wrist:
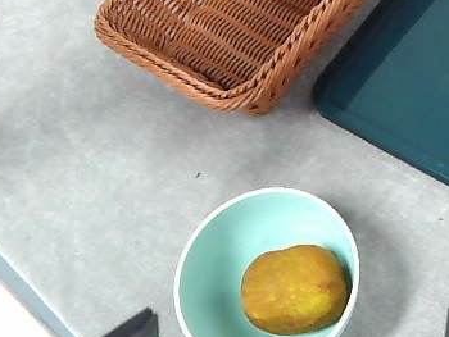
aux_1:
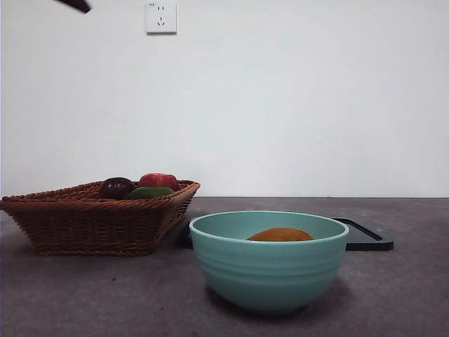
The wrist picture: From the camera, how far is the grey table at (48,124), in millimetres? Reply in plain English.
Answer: Depth: 572mm.
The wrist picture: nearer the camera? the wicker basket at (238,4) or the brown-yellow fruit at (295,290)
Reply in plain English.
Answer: the brown-yellow fruit
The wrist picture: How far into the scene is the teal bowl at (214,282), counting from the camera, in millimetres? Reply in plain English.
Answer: It's 395mm away.
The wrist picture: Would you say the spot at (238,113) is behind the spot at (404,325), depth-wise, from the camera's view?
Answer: yes
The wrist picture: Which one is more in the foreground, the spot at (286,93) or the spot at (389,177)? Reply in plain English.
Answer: The spot at (389,177) is in front.
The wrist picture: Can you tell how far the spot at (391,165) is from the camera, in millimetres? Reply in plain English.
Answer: That's 419mm.
